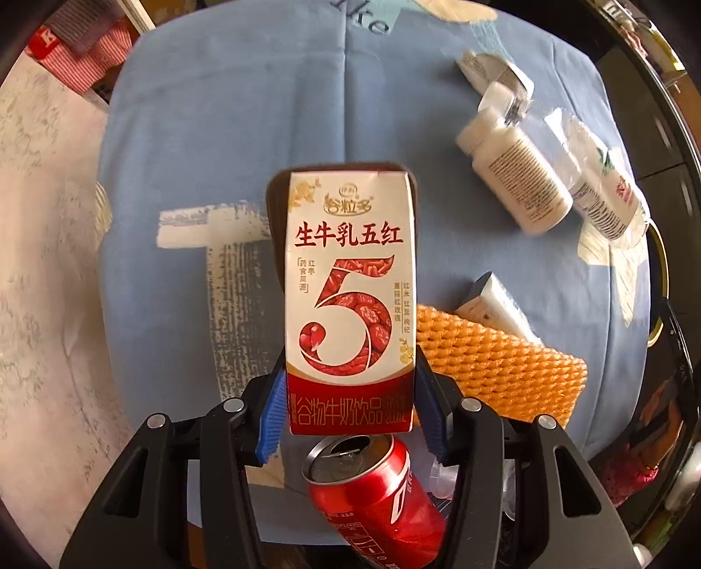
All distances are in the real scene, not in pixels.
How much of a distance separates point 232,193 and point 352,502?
0.627ft

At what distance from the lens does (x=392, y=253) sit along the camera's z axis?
0.328ft

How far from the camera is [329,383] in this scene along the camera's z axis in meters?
0.098

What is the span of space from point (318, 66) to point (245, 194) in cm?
12.2

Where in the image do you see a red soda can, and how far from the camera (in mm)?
[376, 494], 99 mm

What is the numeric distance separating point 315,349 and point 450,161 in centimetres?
15.4

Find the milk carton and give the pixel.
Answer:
[349,301]

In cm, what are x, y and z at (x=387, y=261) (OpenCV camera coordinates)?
(1.5, -1.0, 10.0)

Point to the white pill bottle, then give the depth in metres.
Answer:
[515, 173], 0.130 metres

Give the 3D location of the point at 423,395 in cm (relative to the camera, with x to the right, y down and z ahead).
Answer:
(2.7, 3.8, 8.9)

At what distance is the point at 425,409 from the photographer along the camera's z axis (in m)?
0.085

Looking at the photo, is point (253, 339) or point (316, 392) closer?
point (316, 392)

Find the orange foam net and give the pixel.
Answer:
(495, 363)

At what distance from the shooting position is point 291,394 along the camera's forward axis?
98 mm

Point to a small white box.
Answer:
[500, 306]

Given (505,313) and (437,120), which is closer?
(505,313)

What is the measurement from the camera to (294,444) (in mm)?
159

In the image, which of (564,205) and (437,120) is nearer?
(564,205)

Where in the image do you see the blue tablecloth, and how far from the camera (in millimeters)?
[210, 131], 156 millimeters

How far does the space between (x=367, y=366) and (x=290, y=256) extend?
5.1 centimetres

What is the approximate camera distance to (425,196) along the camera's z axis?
6.44 inches

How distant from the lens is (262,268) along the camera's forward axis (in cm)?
15.9

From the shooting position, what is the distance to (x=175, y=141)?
154 mm
